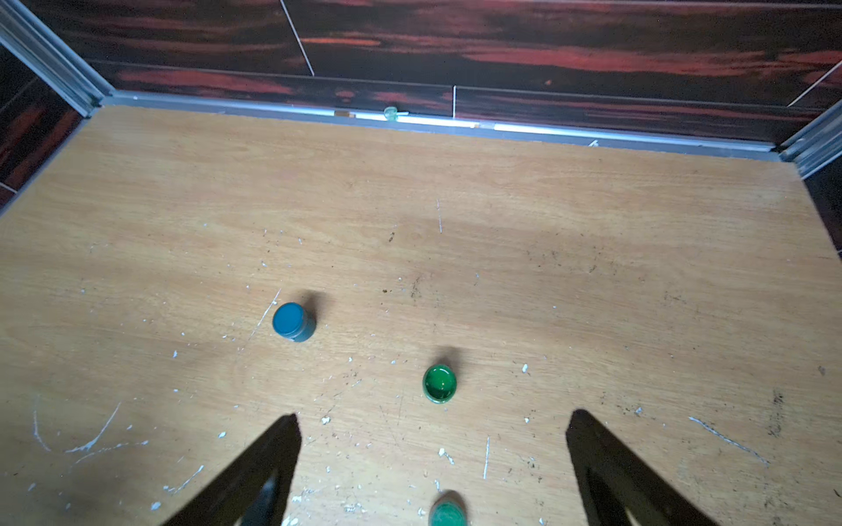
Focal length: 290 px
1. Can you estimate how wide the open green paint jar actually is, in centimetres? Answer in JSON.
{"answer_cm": 3.3}
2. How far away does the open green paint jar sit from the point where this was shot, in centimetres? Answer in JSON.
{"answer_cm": 28.5}
